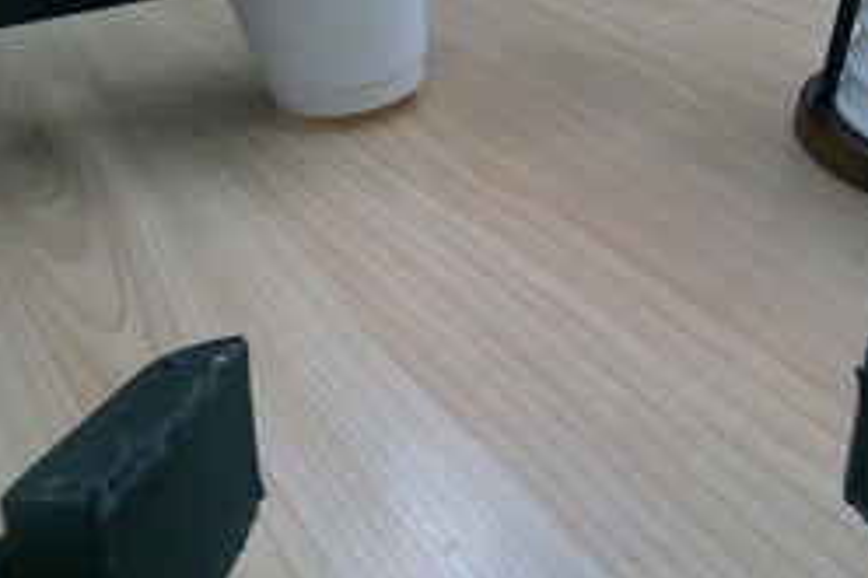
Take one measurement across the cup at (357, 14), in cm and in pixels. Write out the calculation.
Actual size ≈ 6.6 cm
Edge pixels: (236, 14), (425, 14)
Size in the image = 425 - 236 = 189 px
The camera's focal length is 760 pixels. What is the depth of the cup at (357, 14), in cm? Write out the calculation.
Depth = focal length × actual size / size in the image = 760 × 6.6 / 189 = 26.5 cm
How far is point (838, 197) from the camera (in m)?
0.243
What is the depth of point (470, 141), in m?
0.273
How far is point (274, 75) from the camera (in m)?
0.275
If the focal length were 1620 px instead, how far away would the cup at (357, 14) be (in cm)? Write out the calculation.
Depth = focal length × actual size / size in the image = 1620 × 6.6 / 189 = 56.6 cm
